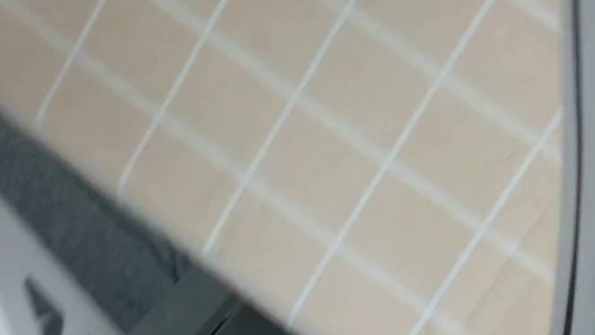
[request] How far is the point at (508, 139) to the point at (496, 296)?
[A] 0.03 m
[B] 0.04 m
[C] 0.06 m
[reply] C
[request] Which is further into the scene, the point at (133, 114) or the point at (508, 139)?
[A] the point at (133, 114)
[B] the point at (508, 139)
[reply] A
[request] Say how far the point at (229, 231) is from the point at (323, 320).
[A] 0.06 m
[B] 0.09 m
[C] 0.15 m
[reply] A
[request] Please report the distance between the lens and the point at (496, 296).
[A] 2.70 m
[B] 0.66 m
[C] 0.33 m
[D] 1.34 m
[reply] C
